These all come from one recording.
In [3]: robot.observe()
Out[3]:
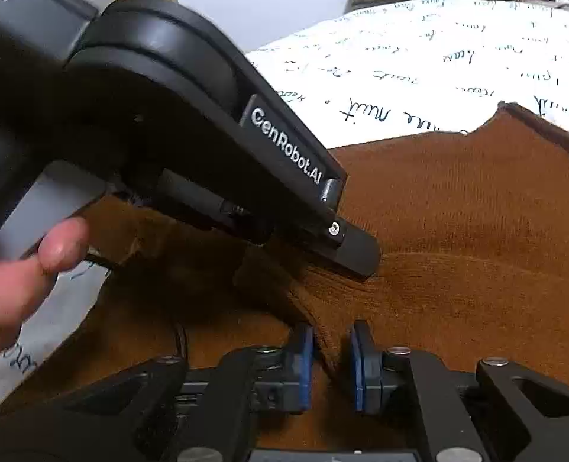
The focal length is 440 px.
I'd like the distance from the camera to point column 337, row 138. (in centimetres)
28.8 centimeters.
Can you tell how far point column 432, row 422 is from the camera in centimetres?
6.5 centimeters.
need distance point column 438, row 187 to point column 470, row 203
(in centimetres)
2.3 centimeters.
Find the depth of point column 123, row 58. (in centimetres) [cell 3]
7.6 centimeters.
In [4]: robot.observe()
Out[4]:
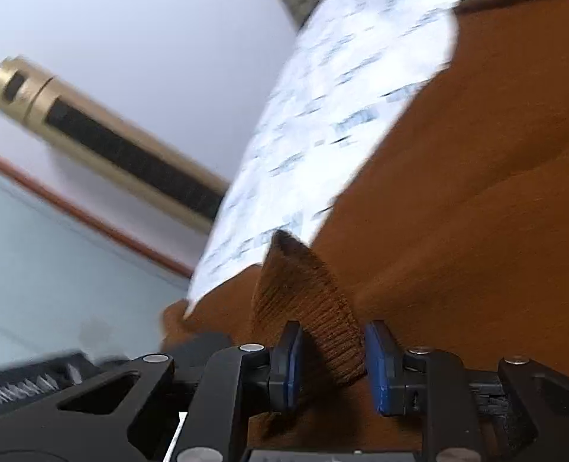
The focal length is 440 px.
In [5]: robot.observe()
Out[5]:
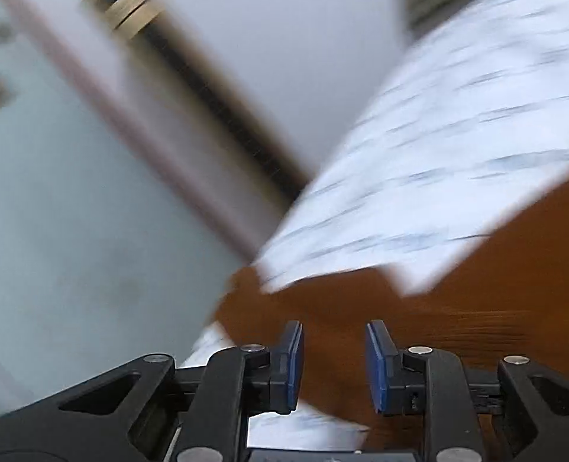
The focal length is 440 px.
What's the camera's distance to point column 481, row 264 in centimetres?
24.2 centimeters.
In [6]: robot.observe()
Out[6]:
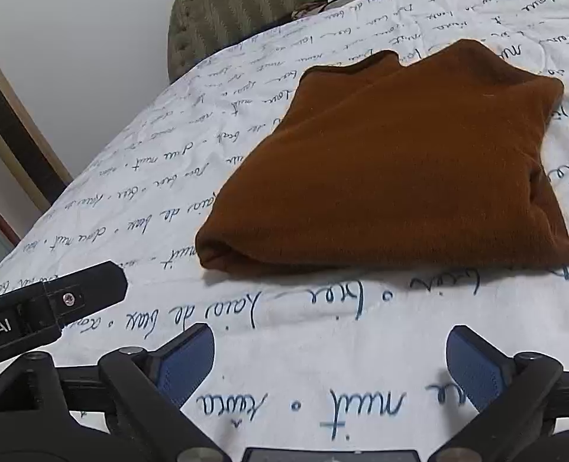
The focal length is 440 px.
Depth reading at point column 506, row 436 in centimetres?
6.0 centimeters.
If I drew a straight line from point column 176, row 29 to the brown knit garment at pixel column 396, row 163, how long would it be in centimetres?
118.5 centimeters.
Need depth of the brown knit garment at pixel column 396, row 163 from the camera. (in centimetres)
22.9 centimeters.
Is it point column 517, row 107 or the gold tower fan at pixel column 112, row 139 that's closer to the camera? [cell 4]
Point column 517, row 107.
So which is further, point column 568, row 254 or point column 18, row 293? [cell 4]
Point column 18, row 293.
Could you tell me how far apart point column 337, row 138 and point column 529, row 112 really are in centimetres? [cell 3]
13.1 centimeters.
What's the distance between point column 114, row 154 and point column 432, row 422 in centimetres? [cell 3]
9.7 centimeters.
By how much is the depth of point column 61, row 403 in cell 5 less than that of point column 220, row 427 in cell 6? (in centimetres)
12.7 centimeters.
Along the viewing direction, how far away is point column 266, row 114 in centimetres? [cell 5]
112.9 centimeters.
